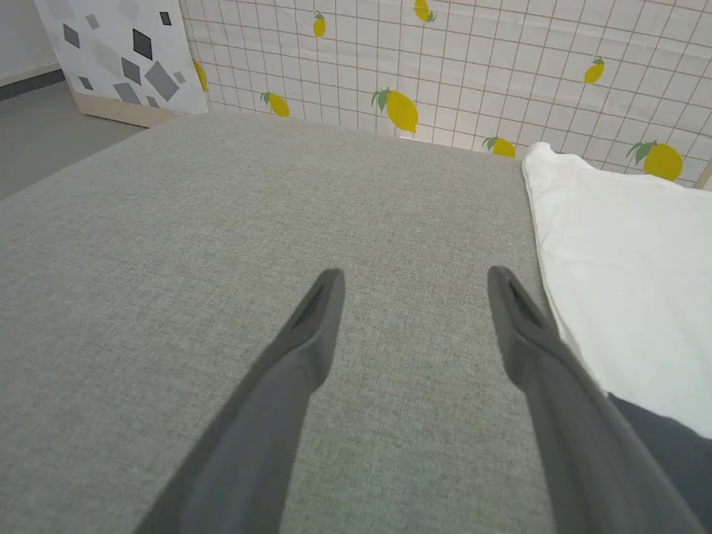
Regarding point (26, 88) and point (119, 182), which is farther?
point (26, 88)

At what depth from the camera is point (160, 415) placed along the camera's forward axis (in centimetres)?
16.3

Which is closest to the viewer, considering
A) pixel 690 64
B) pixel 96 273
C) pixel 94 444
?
pixel 94 444

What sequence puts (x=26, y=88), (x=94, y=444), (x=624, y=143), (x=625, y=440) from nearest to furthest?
(x=625, y=440) < (x=94, y=444) < (x=624, y=143) < (x=26, y=88)

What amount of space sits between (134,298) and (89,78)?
1.269 m

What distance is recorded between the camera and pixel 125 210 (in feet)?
0.896

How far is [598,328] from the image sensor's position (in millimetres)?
178

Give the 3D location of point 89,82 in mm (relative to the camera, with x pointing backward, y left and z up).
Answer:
(-1140, 790, 549)

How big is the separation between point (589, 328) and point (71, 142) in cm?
138.8

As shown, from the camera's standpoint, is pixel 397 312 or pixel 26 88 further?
pixel 26 88

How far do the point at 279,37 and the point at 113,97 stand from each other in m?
0.627

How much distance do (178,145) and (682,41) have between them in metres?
0.799

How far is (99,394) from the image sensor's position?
17.1 centimetres

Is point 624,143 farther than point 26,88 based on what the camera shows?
No

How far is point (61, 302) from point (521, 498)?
24.2 centimetres

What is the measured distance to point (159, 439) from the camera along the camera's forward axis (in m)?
0.156

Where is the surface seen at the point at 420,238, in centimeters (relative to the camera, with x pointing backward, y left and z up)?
(-24.0, -4.3, 1.9)

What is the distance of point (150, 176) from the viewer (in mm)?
309

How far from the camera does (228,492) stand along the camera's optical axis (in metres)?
0.059

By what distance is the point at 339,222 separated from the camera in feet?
0.837

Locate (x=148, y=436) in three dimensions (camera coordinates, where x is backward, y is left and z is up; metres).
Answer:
(-0.157, 0.083, -0.068)

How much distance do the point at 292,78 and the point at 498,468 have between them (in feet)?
3.093

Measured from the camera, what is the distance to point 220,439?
0.065 meters
